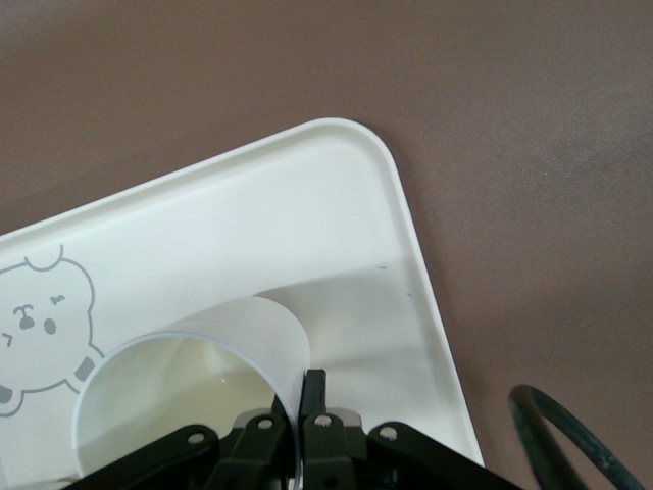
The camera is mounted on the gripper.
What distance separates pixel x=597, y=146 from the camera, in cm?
It's roughly 17.8 cm from the lens.
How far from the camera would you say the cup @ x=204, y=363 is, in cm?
I'd estimate 20.4 cm.
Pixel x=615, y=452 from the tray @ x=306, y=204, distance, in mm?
Roughly 186 mm.
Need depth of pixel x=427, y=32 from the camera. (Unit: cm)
Depth: 19.1 cm.
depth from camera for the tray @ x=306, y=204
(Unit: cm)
Looks like 20.2 cm.
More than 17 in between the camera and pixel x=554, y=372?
Nope
